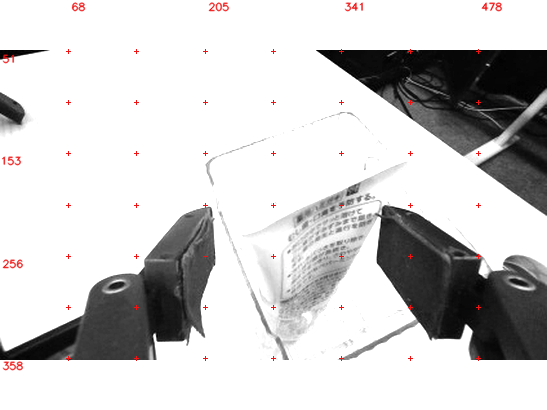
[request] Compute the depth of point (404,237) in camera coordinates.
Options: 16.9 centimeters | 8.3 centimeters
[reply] 8.3 centimeters
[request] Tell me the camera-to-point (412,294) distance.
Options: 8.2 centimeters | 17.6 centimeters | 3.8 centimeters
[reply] 8.2 centimeters
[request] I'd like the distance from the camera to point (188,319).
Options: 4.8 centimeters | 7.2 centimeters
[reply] 7.2 centimeters
